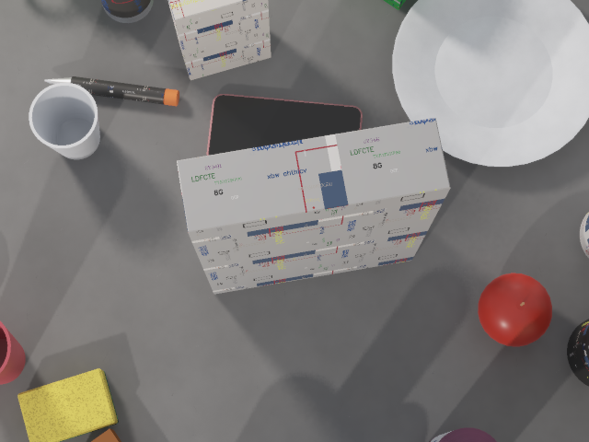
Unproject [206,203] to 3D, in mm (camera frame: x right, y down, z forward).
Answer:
(-68, -13, 912)

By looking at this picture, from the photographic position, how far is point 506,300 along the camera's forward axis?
3.742 feet

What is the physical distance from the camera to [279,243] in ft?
3.31

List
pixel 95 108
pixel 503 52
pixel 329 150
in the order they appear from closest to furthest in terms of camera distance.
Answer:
pixel 329 150
pixel 95 108
pixel 503 52

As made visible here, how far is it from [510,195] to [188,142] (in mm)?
342

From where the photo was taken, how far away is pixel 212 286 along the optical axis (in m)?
1.16

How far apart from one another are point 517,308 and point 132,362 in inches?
15.28

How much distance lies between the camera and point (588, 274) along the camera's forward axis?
1212 mm

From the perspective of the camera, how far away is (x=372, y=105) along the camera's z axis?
49.27 inches

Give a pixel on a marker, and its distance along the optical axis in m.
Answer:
[123,90], 1.237 m

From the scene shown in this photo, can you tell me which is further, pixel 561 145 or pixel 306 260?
pixel 561 145

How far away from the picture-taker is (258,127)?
1.24 metres

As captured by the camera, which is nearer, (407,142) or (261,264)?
(407,142)

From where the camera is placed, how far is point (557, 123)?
1.23 m

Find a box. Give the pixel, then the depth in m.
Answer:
[314,204], 0.911 m

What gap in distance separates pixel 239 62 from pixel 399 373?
36.6 centimetres

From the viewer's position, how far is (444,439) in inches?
41.38

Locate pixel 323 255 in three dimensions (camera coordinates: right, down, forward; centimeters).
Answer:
(2.7, 3.2, 110.1)

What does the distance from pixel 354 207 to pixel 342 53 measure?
0.38 meters
